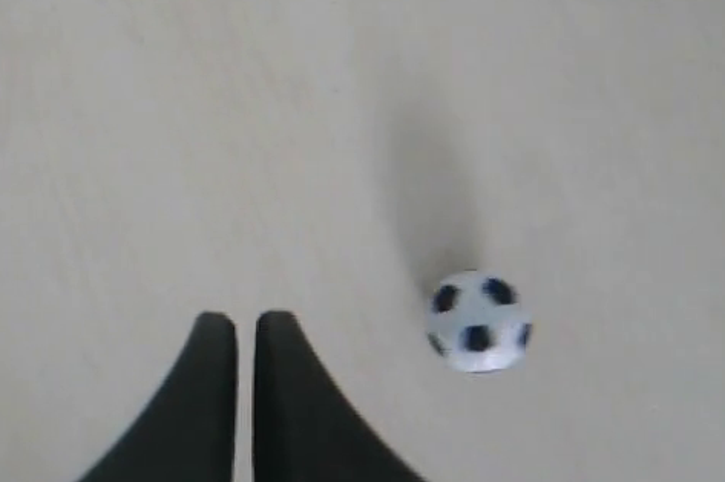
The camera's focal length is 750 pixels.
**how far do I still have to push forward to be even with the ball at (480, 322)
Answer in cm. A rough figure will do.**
13 cm forward.

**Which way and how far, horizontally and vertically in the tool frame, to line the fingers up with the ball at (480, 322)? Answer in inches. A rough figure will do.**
Move 3 in right and 3 in down.

